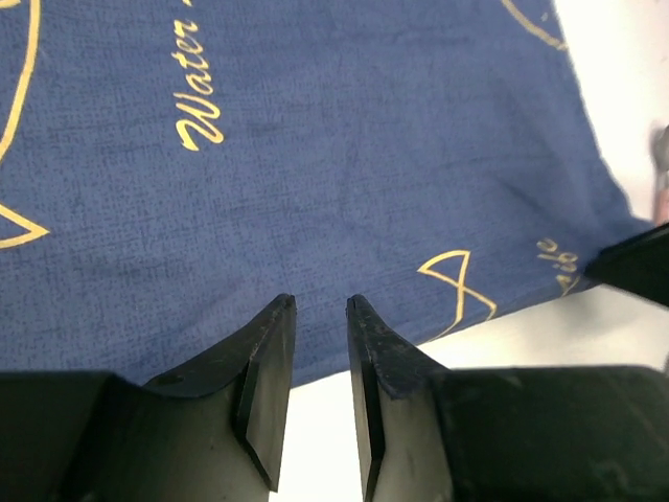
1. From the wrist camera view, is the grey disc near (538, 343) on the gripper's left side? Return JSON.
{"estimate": null}
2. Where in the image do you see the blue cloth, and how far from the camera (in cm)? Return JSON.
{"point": [345, 157], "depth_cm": 26.8}
